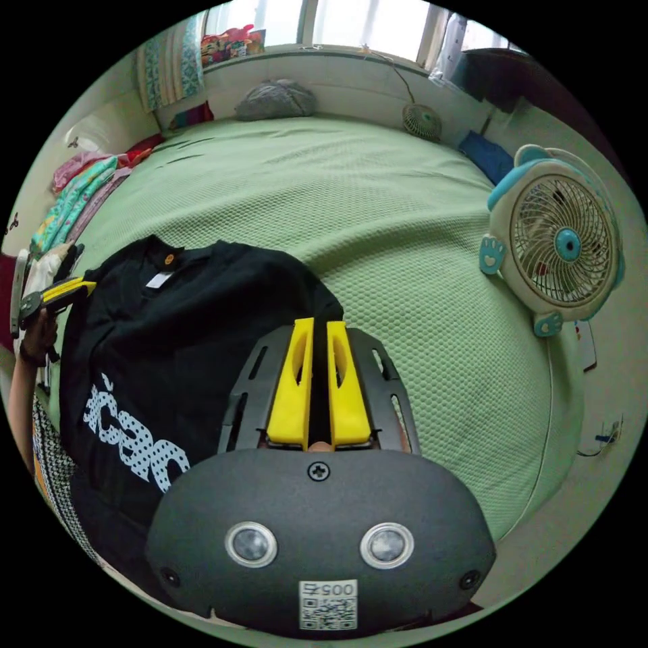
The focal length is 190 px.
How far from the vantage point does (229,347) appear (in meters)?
0.162

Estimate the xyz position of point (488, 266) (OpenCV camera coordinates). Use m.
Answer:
(0.268, -0.097, 0.231)

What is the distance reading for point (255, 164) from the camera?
31.7 cm

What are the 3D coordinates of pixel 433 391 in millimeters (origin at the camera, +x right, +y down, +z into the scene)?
(106, 64, 161)

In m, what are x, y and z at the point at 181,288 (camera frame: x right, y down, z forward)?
(-0.169, -0.044, 0.179)

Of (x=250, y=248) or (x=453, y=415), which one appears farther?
(x=250, y=248)

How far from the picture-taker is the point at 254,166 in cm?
31.1

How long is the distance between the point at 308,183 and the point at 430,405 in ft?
1.210

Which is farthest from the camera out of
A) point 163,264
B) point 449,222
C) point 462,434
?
point 449,222

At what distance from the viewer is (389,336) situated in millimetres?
176

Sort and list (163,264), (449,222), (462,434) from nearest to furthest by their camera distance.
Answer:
(462,434) → (163,264) → (449,222)

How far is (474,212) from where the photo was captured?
268 millimetres

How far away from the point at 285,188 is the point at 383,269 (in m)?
0.219

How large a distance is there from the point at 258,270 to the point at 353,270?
3.93 inches

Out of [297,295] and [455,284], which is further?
[455,284]

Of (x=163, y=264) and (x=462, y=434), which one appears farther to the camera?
(x=163, y=264)

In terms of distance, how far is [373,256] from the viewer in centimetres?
20.8

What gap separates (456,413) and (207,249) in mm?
350

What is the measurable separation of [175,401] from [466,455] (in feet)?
1.035

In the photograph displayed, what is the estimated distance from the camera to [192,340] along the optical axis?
16.3cm

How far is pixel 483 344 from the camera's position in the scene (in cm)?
18.5

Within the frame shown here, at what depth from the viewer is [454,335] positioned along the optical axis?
0.183 meters

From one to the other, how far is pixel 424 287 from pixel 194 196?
1.397 feet
